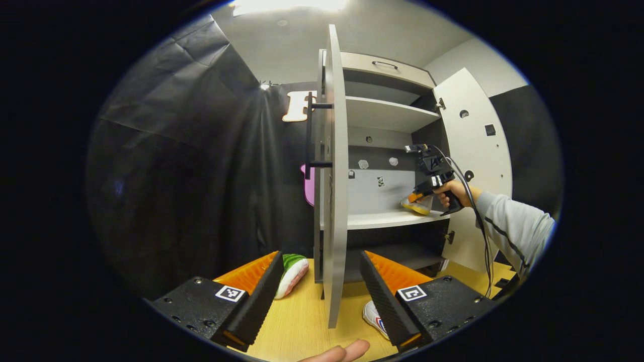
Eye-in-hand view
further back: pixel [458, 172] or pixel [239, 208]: pixel [239, 208]
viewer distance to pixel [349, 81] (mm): 525
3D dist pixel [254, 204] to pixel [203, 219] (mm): 488
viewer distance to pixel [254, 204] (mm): 980
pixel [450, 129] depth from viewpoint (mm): 417
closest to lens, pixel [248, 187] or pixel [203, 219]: pixel [203, 219]
